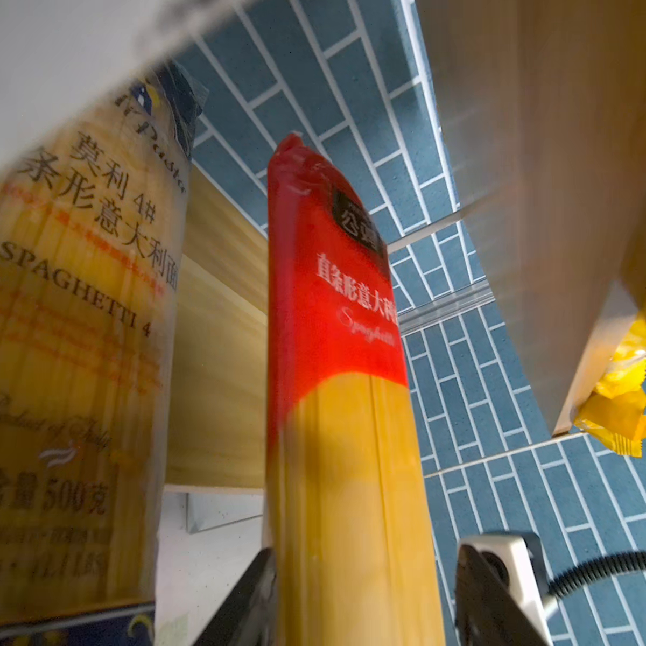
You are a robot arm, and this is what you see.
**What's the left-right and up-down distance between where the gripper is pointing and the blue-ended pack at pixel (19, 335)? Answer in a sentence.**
For the TCP to aim directly at the blue-ended pack at pixel (19, 335), the required in-plane correction is 8.9 cm to the left and 4.9 cm up.

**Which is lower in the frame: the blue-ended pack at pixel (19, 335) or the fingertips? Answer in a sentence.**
In the frame, the fingertips appear lower than the blue-ended pack at pixel (19, 335).

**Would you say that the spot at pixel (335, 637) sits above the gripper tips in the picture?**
No.

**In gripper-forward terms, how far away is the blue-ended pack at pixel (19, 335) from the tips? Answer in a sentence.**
Counting only the direction the gripper points, the blue-ended pack at pixel (19, 335) is ahead of the jaw tips by 2.6 cm.

